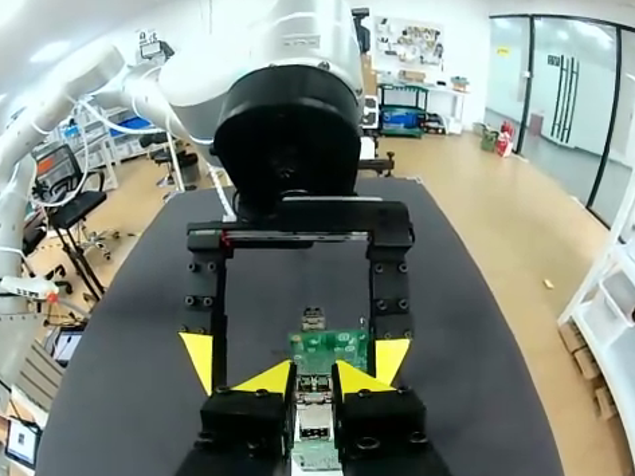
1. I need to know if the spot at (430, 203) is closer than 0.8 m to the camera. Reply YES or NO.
YES
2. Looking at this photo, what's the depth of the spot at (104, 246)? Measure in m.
1.83 m or so.
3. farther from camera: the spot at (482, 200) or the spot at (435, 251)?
The spot at (482, 200) sits farther back.
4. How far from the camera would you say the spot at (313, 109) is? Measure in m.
It's roughly 0.10 m from the lens.
